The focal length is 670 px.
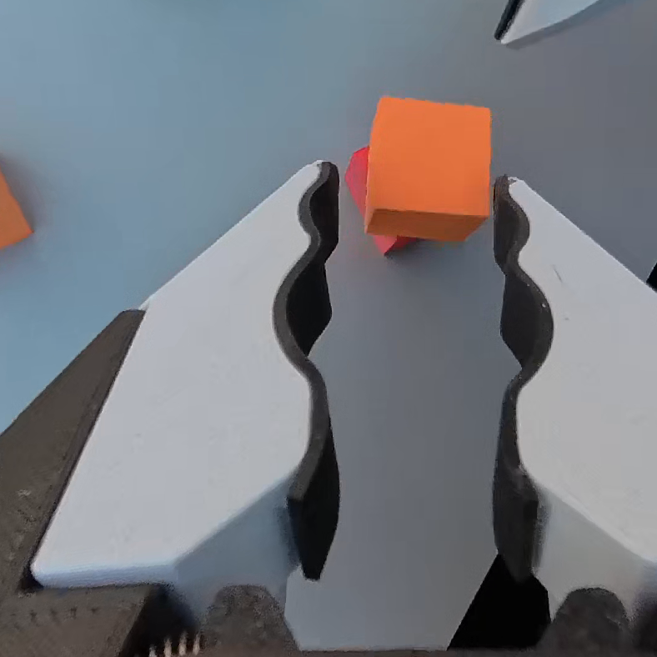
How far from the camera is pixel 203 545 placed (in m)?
0.07

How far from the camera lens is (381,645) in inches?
7.24

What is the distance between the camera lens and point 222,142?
7.47 inches

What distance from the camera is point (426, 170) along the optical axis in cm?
13.8

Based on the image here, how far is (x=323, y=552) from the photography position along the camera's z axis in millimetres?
81

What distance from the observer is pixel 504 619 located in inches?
7.50

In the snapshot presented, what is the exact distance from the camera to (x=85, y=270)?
18.6cm
